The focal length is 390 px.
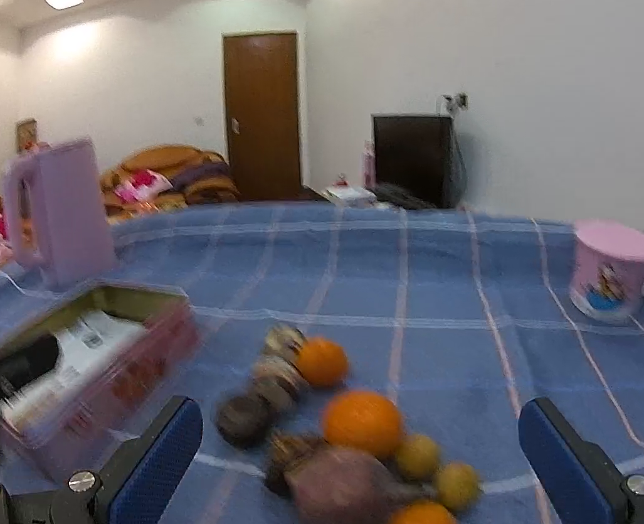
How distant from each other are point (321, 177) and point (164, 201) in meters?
1.71

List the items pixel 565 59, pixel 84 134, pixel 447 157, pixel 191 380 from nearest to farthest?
pixel 191 380, pixel 565 59, pixel 447 157, pixel 84 134

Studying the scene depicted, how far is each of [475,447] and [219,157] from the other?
4.15 metres

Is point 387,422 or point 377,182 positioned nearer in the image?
point 387,422

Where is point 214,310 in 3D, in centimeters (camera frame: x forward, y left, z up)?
(40.0, 11.5, -5.1)

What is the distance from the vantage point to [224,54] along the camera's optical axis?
3.90 meters

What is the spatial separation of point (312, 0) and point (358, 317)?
14.288ft

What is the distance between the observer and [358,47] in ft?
8.61

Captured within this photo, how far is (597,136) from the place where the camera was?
0.92 m

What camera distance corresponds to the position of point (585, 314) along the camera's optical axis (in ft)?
1.10

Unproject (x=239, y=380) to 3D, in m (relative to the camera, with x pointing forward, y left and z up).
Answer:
(0.286, 0.065, -0.091)

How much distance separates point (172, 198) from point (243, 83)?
1.82 m

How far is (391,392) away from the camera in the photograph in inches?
10.28

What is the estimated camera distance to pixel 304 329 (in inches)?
13.94

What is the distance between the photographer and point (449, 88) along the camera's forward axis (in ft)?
5.45

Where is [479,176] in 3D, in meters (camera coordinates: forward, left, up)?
(1.574, -0.686, 0.389)

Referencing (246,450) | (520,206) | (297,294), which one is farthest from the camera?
(520,206)

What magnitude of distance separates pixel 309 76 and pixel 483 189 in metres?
3.15

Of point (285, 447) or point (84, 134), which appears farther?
point (84, 134)

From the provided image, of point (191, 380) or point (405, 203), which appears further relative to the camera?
point (405, 203)

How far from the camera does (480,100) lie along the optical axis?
146.8cm

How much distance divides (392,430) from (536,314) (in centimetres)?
23.8

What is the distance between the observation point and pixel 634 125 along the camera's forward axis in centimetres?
77.2
